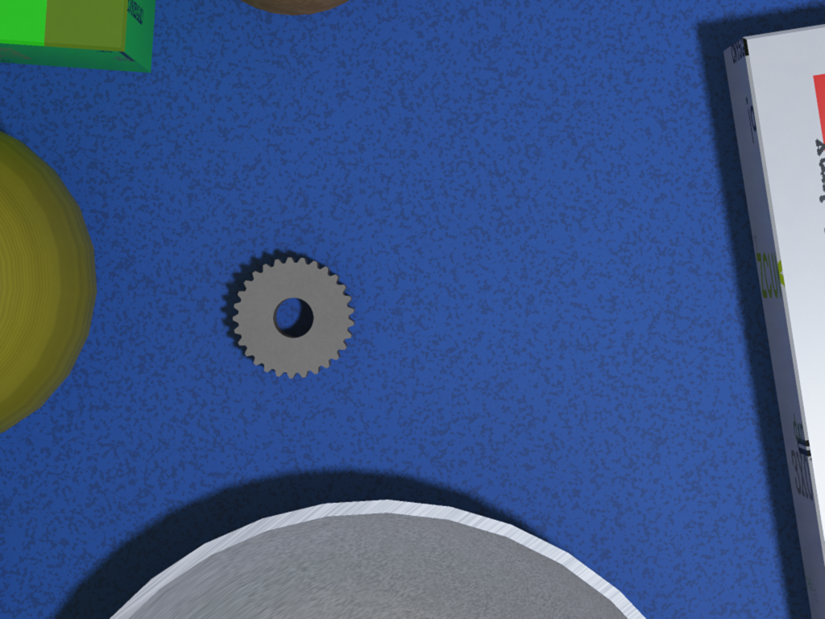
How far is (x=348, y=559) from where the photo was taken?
1.954 ft

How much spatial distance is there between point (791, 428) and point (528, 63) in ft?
0.364

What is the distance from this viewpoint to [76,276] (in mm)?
566

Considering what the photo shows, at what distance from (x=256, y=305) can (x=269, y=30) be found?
70mm

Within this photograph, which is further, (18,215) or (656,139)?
(656,139)

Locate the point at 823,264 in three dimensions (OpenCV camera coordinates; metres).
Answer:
(0.096, -0.010, 0.579)

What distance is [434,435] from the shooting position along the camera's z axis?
0.616 meters

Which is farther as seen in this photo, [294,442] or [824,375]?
[294,442]

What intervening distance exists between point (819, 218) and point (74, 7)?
0.587 feet

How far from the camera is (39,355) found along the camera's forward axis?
560 mm

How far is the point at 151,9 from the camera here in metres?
0.607

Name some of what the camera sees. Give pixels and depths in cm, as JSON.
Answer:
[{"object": "gear", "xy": [267, 330], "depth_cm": 60.1}]

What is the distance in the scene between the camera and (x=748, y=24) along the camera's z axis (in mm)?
615

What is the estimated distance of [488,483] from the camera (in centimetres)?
61.6

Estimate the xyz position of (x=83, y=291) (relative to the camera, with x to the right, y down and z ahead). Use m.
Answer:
(-0.076, -0.004, 0.569)

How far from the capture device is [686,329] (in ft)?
2.020

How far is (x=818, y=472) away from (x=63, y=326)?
17.8 cm

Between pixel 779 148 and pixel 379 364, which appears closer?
pixel 779 148
